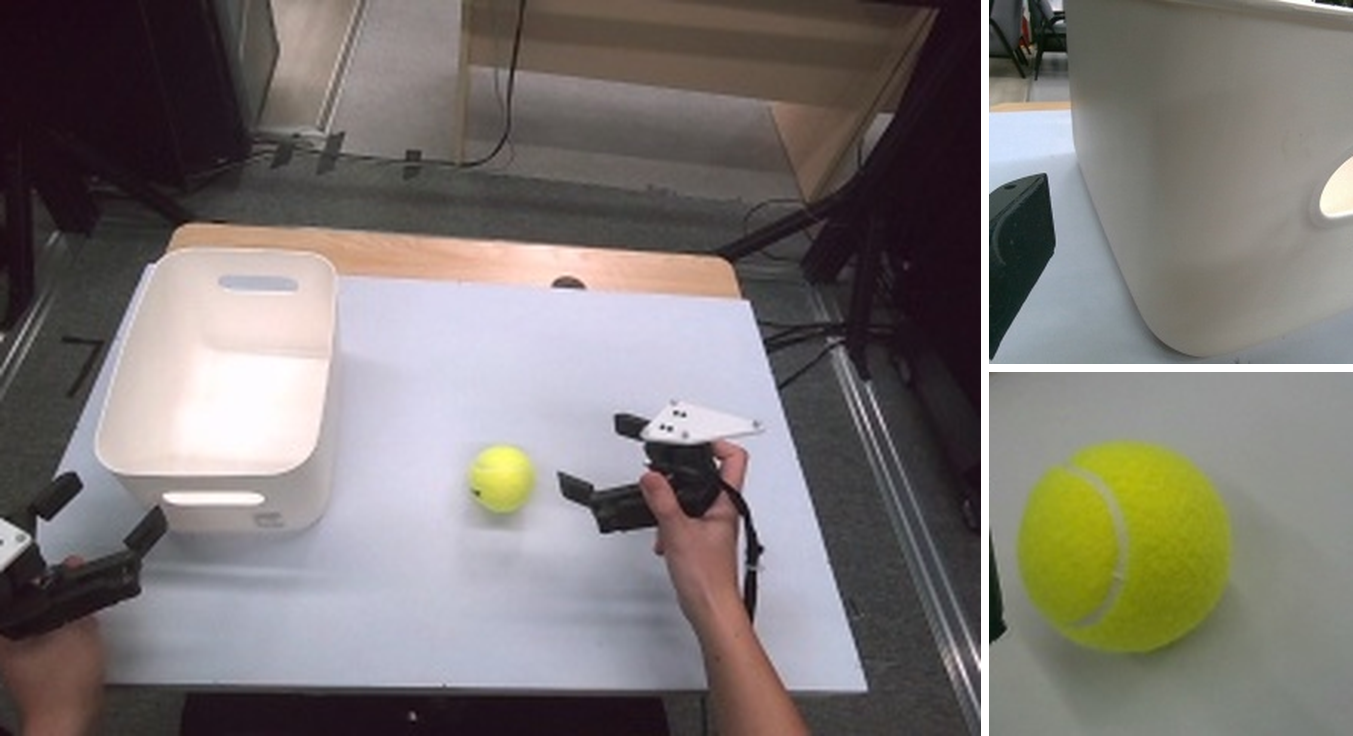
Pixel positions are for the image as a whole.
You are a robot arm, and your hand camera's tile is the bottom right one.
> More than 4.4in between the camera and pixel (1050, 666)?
Yep
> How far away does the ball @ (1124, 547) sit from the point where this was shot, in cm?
15.6cm
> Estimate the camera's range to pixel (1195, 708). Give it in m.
0.183m
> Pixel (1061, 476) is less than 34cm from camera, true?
Yep
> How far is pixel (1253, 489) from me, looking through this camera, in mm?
233mm
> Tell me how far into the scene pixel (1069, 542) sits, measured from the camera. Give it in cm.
15.8cm
